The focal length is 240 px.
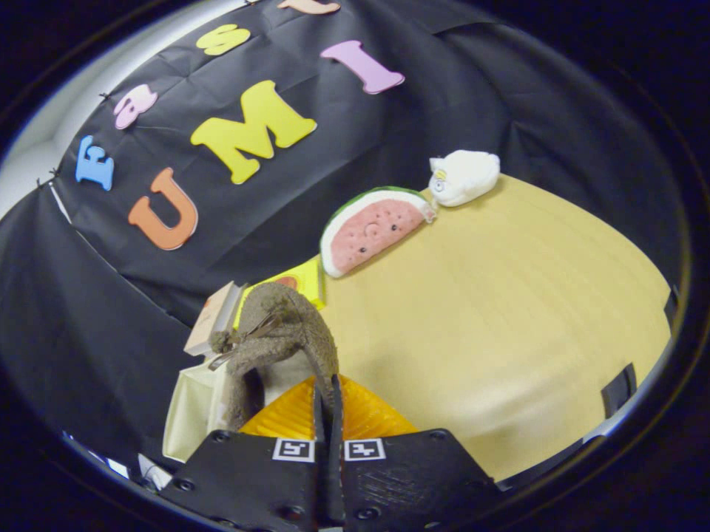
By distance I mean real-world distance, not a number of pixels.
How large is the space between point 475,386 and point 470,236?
35.3cm

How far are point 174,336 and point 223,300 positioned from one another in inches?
23.74

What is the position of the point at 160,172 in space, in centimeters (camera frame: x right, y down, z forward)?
(-70.5, -40.8, 58.6)

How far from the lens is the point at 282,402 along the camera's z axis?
0.337ft

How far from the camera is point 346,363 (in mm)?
383

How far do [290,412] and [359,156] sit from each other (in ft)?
2.589

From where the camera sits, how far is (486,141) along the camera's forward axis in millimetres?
696

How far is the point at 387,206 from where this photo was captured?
20.17 inches

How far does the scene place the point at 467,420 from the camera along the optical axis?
0.202 m

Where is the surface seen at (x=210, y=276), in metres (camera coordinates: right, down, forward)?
(-0.604, 0.050, 0.868)

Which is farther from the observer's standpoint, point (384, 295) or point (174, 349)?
point (174, 349)

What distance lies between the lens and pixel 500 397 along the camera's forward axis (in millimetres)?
204

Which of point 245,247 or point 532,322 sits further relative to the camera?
point 245,247

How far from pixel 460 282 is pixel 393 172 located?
21.24 inches

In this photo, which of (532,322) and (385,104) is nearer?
(532,322)

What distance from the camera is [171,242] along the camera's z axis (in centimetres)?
75.1

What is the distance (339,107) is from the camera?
1.944 ft
